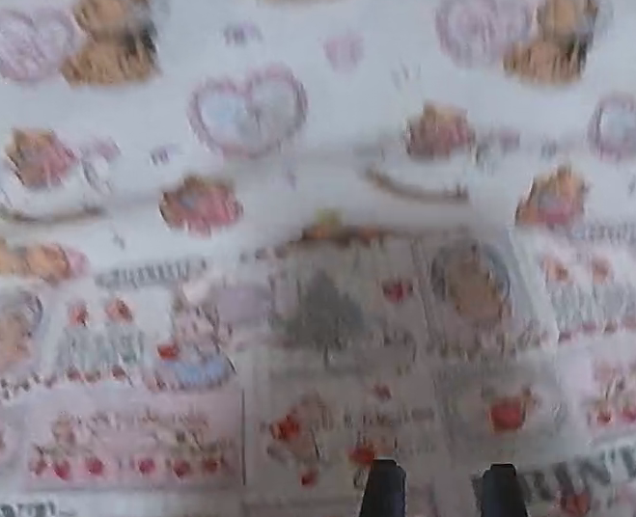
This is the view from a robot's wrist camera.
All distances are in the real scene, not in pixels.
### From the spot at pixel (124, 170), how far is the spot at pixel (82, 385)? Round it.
Close to 7 cm.

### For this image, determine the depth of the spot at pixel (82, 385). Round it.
The spot at pixel (82, 385) sits about 18 cm away.

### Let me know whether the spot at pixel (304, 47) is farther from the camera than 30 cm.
no

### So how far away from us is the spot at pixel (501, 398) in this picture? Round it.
Close to 17 cm.

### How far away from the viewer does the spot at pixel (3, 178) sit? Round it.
It's roughly 18 cm from the lens.

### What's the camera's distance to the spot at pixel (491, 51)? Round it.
Roughly 17 cm.

